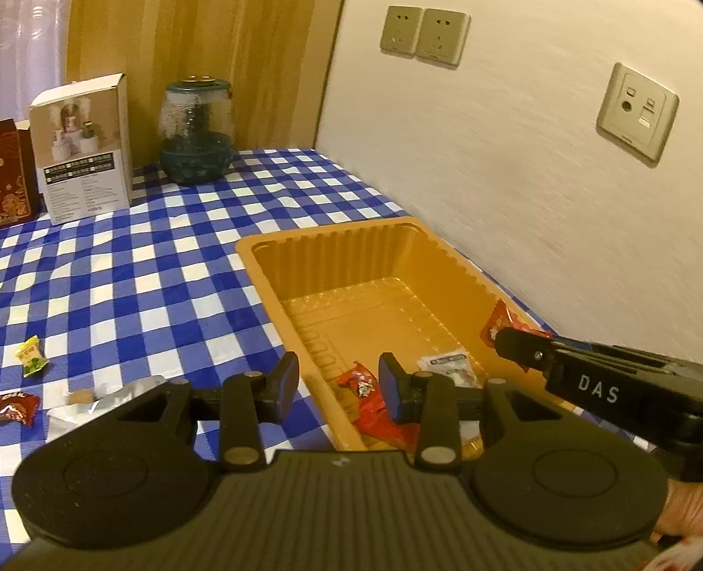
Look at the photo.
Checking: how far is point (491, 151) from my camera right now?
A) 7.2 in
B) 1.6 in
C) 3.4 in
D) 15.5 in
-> D) 15.5 in
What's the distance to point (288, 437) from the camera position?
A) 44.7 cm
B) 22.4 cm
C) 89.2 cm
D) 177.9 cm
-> B) 22.4 cm
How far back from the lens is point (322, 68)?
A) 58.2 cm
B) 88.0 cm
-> A) 58.2 cm
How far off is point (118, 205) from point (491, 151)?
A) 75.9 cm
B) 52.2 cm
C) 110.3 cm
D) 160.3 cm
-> B) 52.2 cm
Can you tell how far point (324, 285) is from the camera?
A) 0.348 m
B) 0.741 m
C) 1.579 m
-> A) 0.348 m
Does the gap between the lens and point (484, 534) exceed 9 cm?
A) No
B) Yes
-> A) No
